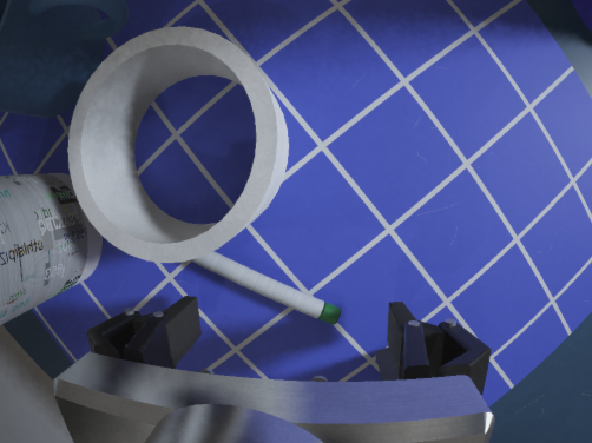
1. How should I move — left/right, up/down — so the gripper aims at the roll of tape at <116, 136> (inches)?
3.2 inches left, then 3.6 inches up
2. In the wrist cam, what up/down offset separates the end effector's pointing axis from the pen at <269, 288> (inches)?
0.6 inches up
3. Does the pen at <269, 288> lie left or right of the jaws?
Left
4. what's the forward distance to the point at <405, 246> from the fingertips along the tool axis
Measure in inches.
0.7 inches
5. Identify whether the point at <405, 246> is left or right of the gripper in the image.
Right
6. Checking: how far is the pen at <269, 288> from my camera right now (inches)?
6.5 inches
